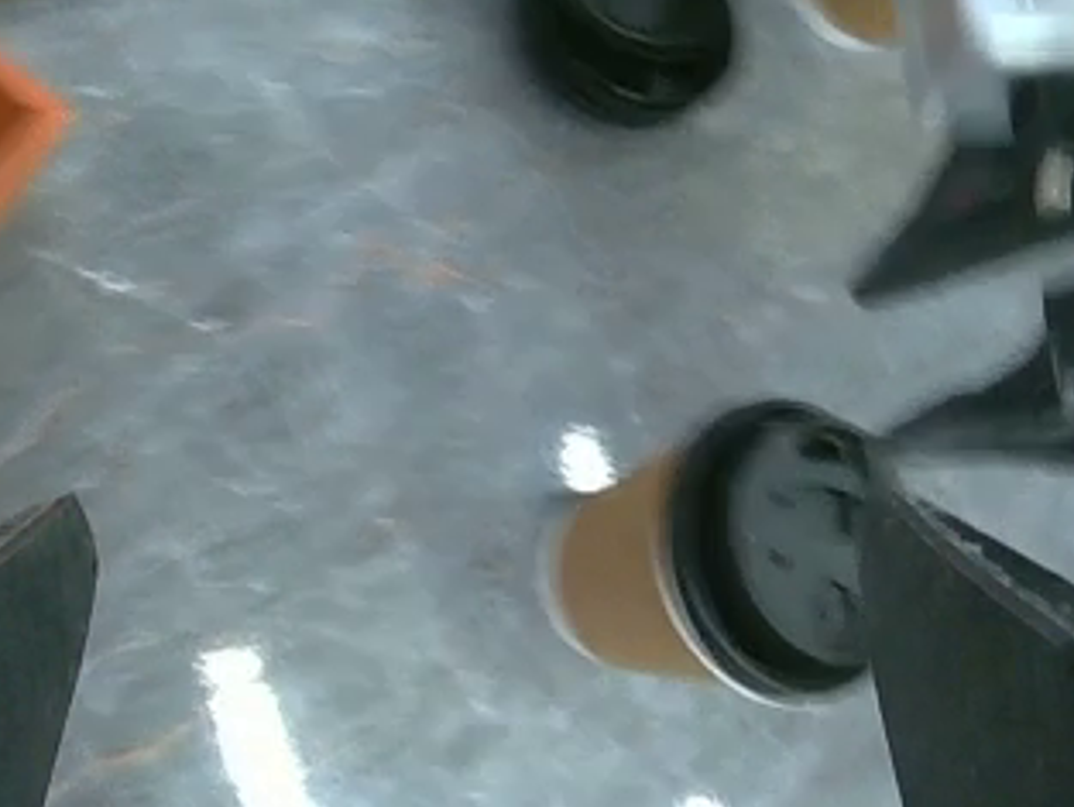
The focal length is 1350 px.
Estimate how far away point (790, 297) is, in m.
0.547
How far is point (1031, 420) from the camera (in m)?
0.287
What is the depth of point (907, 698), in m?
0.133
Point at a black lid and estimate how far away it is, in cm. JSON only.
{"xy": [766, 489], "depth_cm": 37.6}
